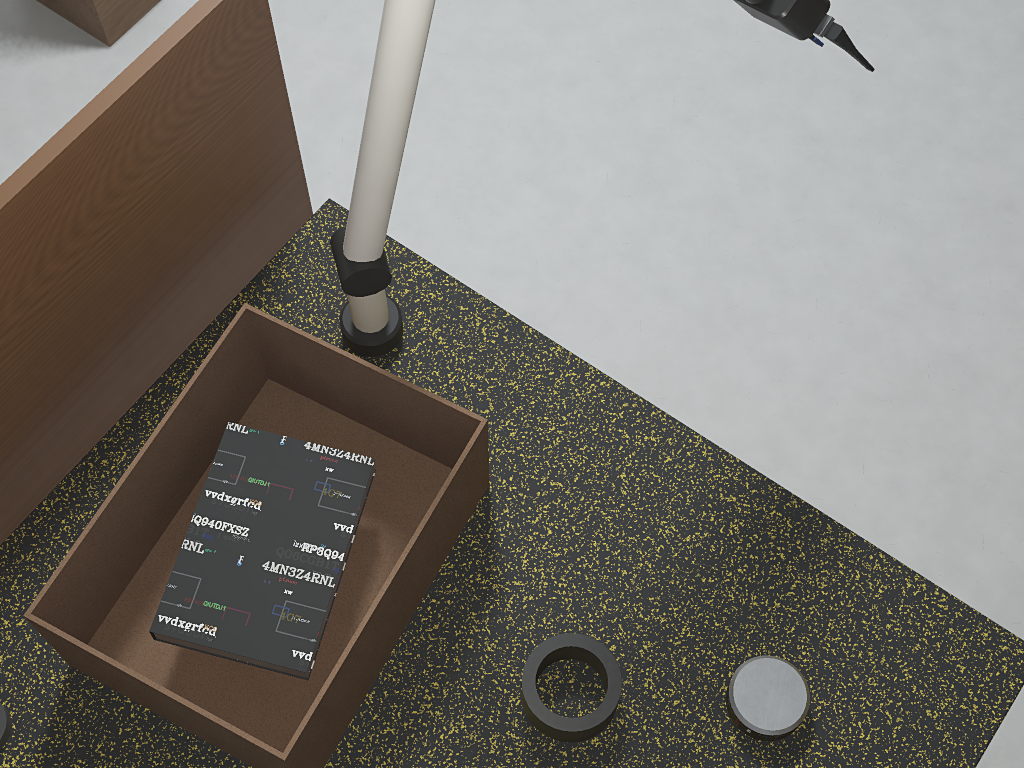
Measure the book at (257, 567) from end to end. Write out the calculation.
Physical size ≈ 24.7 cm
Edge pixels: (228, 658), (298, 440)
Size in the image = sqrt((298 - 228)^2 + (658 - 440)^2) = 229 px
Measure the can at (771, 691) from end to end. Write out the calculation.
Physical size ≈ 8.9 cm
Edge pixels: (744, 733), (790, 663)
Size in the image = sqrt((790 - 744)^2 + (733 - 663)^2) = 84 px
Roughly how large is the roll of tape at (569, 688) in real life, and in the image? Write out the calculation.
Physical size ≈ 11.1 cm
Edge pixels: (557, 740), (583, 635)
Size in the image = sqrt((583 - 557)^2 + (740 - 635)^2) = 108 px
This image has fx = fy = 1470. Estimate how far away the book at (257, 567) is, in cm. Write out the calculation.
Distance = focal length * physical size / size in the image = 1470 * 24.7 / 229 = 158.6 cm
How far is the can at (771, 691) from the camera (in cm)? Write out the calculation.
Distance = focal length * physical size / size in the image = 1470 * 8.9 / 84 = 155.8 cm
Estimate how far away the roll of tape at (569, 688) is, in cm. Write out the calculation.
Distance = focal length * physical size / size in the image = 1470 * 11.1 / 108 = 151.1 cm
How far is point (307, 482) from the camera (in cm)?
157.6
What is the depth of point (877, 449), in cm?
241.3
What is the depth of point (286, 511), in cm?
156.0
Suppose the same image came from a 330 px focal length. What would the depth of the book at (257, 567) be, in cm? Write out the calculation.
Distance = focal length * physical size / size in the image = 330 * 24.7 / 229 = 35.6 cm
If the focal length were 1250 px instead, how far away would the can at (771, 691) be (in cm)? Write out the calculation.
Distance = focal length * physical size / size in the image = 1250 * 8.9 / 84 = 132.4 cm
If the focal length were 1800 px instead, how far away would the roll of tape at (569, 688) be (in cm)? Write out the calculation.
Distance = focal length * physical size / size in the image = 1800 * 11.1 / 108 = 185.0 cm
